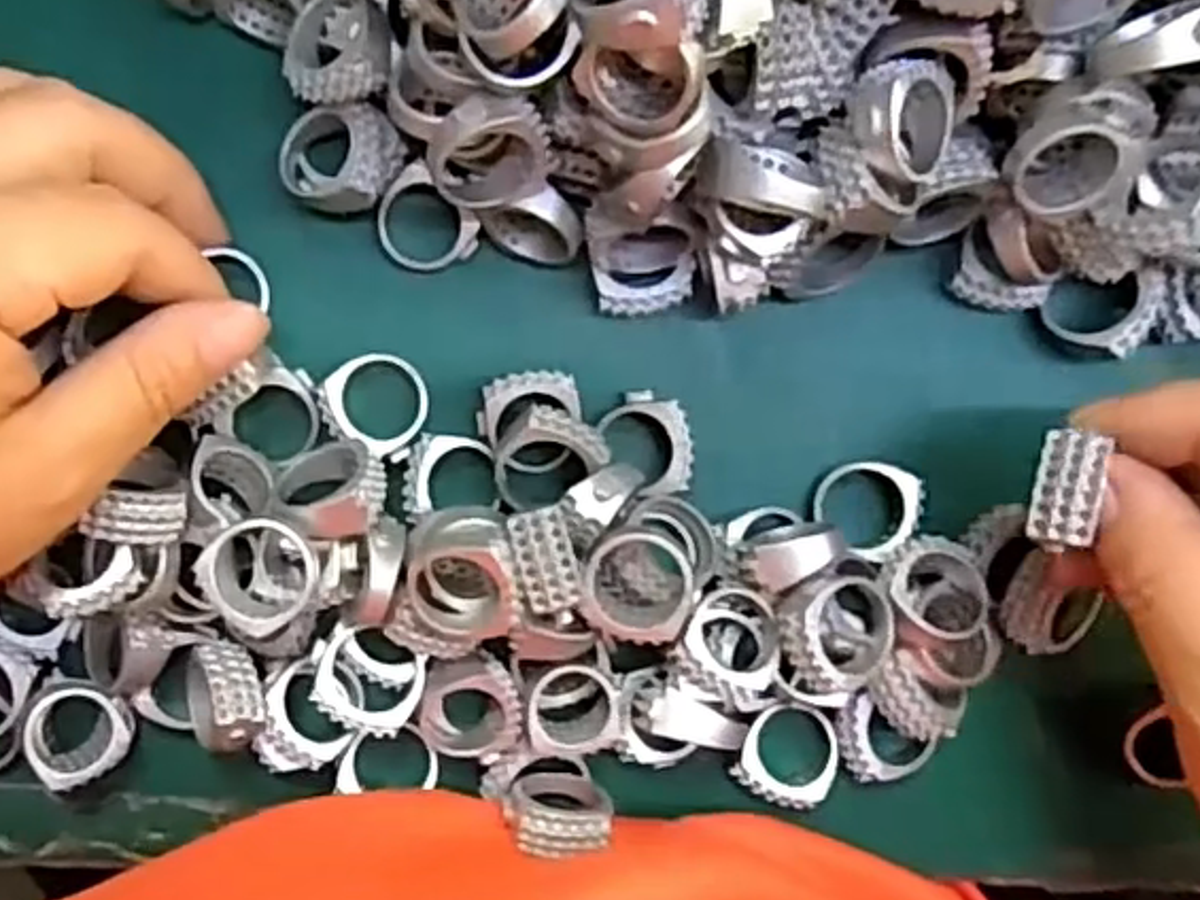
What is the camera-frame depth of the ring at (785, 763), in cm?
27.8
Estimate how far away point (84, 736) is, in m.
0.264
